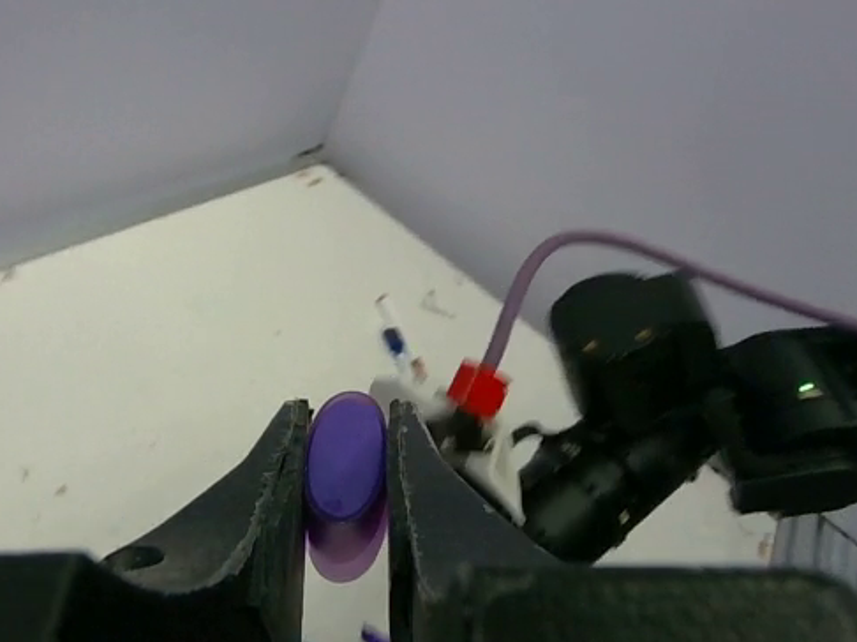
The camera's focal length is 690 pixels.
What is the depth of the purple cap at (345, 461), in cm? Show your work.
True size ~ 3.3 cm
Edge pixels: (345, 394), (345, 581)
Size in pixels = 581 - 394 = 187 px
Distance = focal length * true size / size in pixels = 690 * 3.3 / 187 = 12.2 cm
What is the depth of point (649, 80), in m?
0.725
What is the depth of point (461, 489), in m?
0.096
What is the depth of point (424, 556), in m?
0.073
